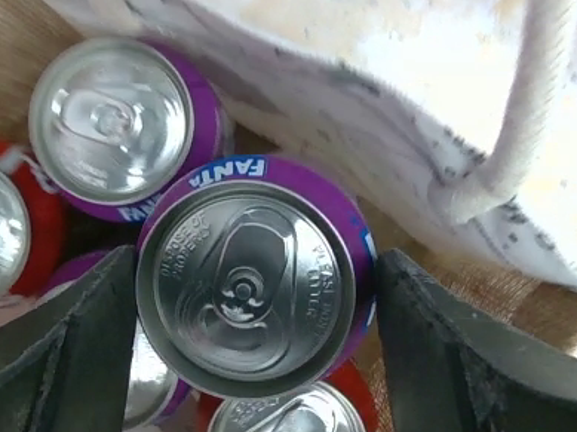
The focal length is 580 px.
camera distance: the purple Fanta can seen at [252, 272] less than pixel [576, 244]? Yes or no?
yes
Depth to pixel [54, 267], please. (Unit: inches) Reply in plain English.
The camera is separated from pixel [54, 267] by 7.9 inches.
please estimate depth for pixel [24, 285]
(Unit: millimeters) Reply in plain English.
The range from the camera to pixel [24, 285] is 195 millimeters.
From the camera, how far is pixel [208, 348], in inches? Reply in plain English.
The camera is separated from pixel [208, 348] by 5.4 inches.
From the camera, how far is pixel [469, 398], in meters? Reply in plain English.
The z-distance from the camera to pixel [469, 398] is 0.084 meters.
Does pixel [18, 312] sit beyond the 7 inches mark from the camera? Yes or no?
yes
